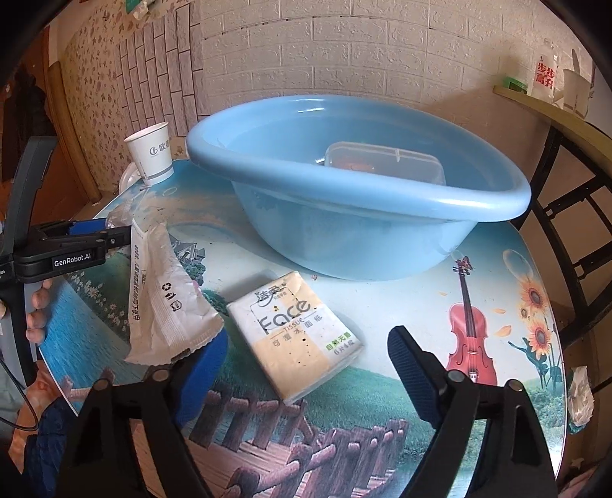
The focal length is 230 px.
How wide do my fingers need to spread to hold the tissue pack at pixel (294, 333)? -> 1.8 inches.
